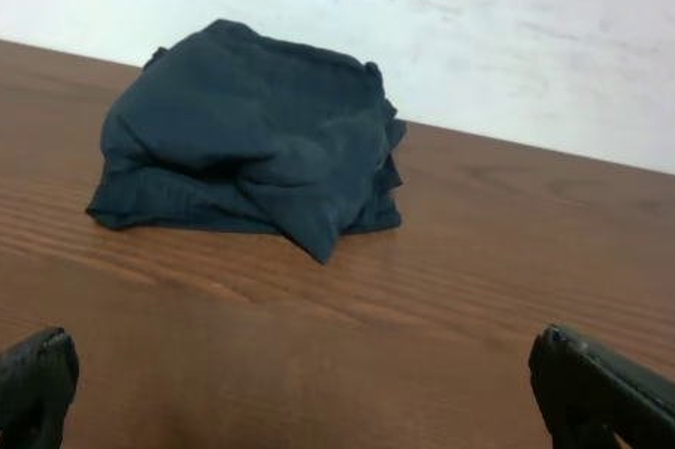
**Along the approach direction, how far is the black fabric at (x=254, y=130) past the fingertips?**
256mm.

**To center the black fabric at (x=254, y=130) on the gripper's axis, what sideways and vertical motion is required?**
37mm left, 48mm down.

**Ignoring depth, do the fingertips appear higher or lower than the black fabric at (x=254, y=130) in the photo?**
Lower.

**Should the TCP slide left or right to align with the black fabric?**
Left.

